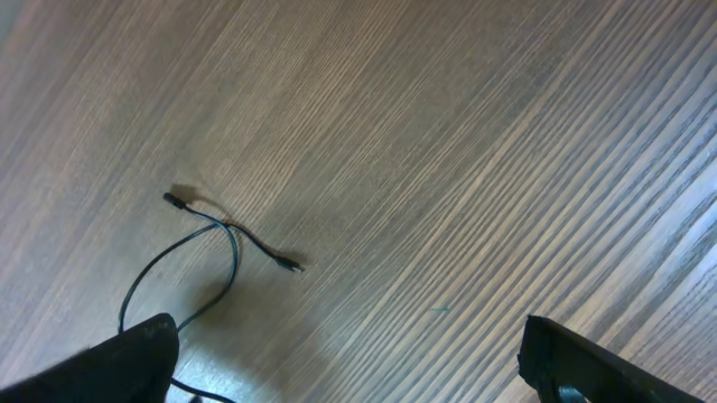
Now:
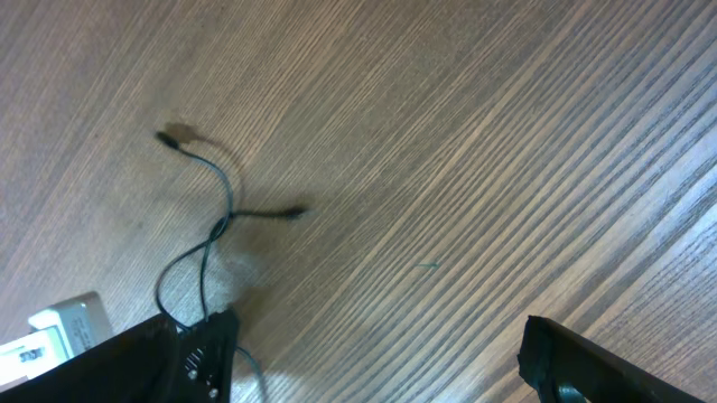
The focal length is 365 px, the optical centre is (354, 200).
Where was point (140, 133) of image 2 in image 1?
[160, 189]
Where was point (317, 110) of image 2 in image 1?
[327, 163]
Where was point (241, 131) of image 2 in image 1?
[255, 184]
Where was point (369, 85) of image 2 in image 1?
[375, 139]
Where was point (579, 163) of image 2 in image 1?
[580, 207]
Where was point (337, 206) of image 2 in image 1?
[349, 254]
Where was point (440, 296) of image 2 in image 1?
[453, 340]
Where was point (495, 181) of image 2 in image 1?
[500, 226]
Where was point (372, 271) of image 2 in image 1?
[385, 317]
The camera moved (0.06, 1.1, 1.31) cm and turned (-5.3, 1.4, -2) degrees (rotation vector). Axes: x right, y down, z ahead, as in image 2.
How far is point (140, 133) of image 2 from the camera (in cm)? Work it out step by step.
Match in image 1: (160, 189)
Lens distortion: small
Without the rotation = (160, 189) rotated by (5.3, -1.4, 2) degrees = (148, 148)
Shift in y = 148 − 133 = 15 px
Pixels from centre = 148 − 200 = -52 px
Depth = (focal length × move down − pixels from centre × move ahead) ÷ shift = (365 × 1.1 − (-52) × 1.31) ÷ 15 = (401.5 − (-68.12)) ÷ 15 = 469.62 ÷ 15 = 31.3 cm
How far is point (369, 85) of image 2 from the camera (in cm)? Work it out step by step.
Match in image 1: (375, 139)
Lens distortion: small
Without the rotation = (375, 139) rotated by (5.3, -1.4, 2) degrees = (369, 104)
Shift in y = 104 − 85 = 19 px
Pixels from centre = 104 − 200 = -96 px
Depth = (focal length × move down − pixels from centre × move ahead) ÷ shift = (365 × 1.1 − (-96) × 1.31) ÷ 19 = (401.5 − (-125.76)) ÷ 19 = 527.26 ÷ 19 = 27.8 cm
